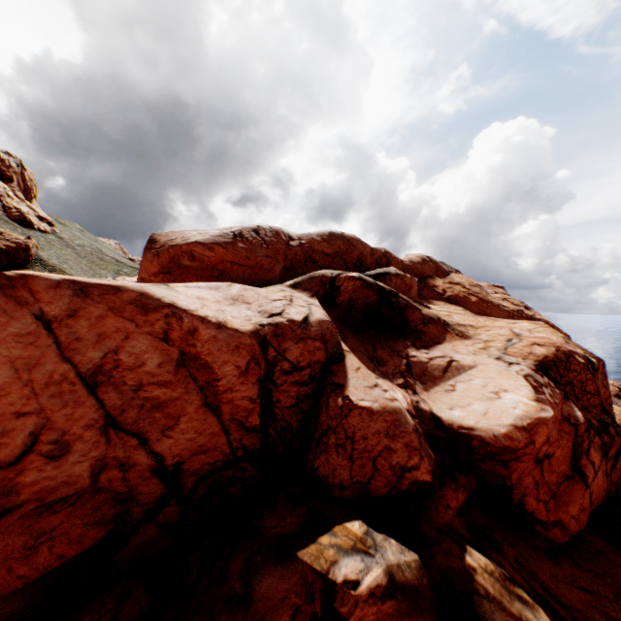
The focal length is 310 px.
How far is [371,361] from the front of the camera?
17016 mm

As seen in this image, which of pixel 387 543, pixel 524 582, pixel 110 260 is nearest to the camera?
pixel 387 543

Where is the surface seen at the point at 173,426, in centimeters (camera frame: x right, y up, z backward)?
(-579, -489, -1309)

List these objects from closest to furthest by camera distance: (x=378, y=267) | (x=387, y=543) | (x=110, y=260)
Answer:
(x=387, y=543) → (x=378, y=267) → (x=110, y=260)

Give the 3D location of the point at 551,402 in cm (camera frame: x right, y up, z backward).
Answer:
(1130, -430, -1455)

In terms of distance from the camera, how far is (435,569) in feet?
33.1

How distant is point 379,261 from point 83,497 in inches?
1013

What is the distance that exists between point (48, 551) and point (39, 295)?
859cm

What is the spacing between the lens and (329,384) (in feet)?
49.6

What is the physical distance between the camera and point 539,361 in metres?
17.9

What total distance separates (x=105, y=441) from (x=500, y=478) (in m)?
16.1

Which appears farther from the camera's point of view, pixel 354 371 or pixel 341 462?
pixel 354 371

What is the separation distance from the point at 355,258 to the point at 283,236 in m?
6.53

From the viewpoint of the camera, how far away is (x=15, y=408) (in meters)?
10.3

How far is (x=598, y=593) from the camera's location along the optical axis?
37.3 feet

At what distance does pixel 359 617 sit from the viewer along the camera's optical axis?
8836mm

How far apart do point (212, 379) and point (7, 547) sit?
781 centimetres

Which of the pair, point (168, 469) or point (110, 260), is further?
point (110, 260)

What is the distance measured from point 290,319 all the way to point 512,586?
13351 millimetres

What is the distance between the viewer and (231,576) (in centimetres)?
1041

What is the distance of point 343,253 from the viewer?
2661 cm

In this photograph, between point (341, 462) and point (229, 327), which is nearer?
point (341, 462)

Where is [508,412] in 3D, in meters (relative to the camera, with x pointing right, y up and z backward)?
(8.74, -4.51, -13.67)
